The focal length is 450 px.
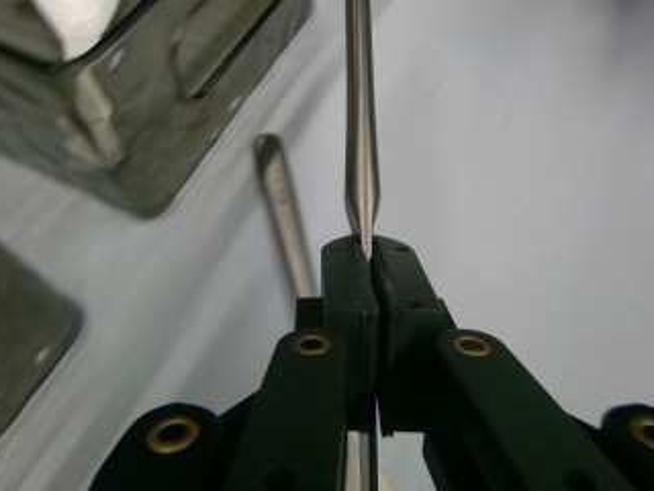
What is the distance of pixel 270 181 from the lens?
0.596 feet

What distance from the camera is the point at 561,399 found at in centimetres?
15.5

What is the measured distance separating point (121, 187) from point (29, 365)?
0.064 m

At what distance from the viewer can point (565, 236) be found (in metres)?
0.185

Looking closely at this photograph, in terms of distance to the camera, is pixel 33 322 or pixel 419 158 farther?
pixel 419 158

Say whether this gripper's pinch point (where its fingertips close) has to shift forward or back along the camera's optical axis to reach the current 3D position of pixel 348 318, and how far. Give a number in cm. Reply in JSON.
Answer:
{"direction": "back", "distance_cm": 3.8}

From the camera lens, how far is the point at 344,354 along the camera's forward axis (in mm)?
66

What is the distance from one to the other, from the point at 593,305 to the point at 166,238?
168 millimetres

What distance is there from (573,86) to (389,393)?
0.215m

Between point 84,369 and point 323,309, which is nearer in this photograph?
point 323,309

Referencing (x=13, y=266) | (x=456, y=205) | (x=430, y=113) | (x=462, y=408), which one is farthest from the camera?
(x=430, y=113)

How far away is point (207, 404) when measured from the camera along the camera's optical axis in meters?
0.147

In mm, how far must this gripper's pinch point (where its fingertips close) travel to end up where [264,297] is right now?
61

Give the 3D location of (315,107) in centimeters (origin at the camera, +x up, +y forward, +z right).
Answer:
(6.4, 20.6, -0.5)

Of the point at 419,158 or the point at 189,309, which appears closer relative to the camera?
the point at 189,309

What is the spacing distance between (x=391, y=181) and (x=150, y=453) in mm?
157

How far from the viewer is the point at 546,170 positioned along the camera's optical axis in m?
0.200

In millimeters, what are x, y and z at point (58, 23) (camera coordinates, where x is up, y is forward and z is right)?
(53, 104, -64)

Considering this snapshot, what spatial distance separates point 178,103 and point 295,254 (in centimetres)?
6.8

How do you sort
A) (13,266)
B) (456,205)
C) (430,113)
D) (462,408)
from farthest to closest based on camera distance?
(430,113)
(456,205)
(13,266)
(462,408)

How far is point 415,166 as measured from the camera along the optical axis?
195 mm

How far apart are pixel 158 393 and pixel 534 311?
13.9cm

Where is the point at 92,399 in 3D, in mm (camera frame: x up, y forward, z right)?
(-51, 145, -77)

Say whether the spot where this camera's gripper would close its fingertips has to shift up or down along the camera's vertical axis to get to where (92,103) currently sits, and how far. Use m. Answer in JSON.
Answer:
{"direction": "up", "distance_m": 0.046}

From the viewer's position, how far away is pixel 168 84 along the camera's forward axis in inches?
5.65

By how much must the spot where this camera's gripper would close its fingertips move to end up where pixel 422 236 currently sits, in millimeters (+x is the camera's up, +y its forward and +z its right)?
(11, 67, 29)

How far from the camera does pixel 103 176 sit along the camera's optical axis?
155mm
